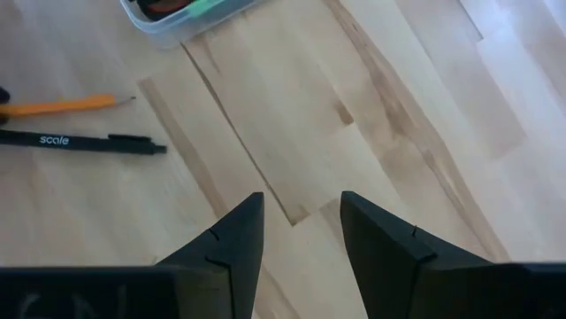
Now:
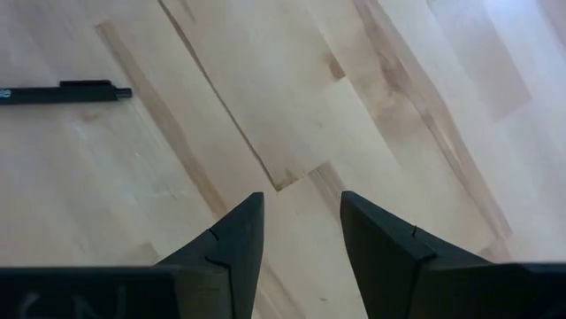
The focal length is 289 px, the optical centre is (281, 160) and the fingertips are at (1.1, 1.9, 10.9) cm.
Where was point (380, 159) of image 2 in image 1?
[385, 195]
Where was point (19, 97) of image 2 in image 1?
[74, 145]
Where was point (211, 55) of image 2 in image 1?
[235, 104]
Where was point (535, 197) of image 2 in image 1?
[534, 232]
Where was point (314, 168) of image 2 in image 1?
[324, 204]
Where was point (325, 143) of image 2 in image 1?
[334, 181]
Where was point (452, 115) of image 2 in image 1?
[451, 154]
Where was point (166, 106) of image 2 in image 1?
[195, 151]
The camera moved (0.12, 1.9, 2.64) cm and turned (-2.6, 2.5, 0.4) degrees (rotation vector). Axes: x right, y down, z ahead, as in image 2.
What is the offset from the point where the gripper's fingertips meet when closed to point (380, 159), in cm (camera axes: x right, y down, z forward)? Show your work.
Match in image 1: (385, 195)
Lens distortion: small
With the camera's turn undone = (385, 195) rotated by (2.6, -2.5, -0.4) degrees = (371, 181)
Parallax in y = 181 - 159 = 22 px
Pixels from centre = 181 - 160 = 21 px
Depth = (focal length * move down - pixels from centre * move ahead) / parallax = (289 * 1.9 - 21 * 2.64) / 22 = (549.1 - 55.44) / 22 = 493.66 / 22 = 22.4 cm
Right of the camera = (x - centre x) * depth / focal length = (380 - 281) * 22.4 / 289 = 7.7 cm
Down from the camera = (y - centre y) * depth / focal length = (159 - 160) * 22.4 / 289 = -0.1 cm
From the fingertips = (right, down, depth) - fingertips = (7.7, -0.1, 22.4) - (1.1, 1.9, 10.9) = (6.6, -2.0, 11.5) cm
Between the fingers? no
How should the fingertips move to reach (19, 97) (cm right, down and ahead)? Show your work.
Match in image 1: (74, 145)
Lens distortion: small
With the camera's turn undone = (74, 145) rotated by (2.6, -2.5, -0.4) degrees = (53, 133)
Parallax in y = 133 - 97 = 36 px
Pixels from centre = 133 - 160 = -27 px
Depth = (focal length * move down - pixels from centre * move ahead) / parallax = (289 * 1.9 - (-27) * 2.64) / 36 = (549.1 - (-71.28)) / 36 = 620.38 / 36 = 17.2 cm
Right of the camera ~ -15.9 cm
Down from the camera ~ -3.7 cm
From the fingertips = (right, down, depth) - fingertips = (-15.9, -3.7, 17.2) - (1.1, 1.9, 10.9) = (-17.0, -5.6, 6.3) cm
Between the fingers? no
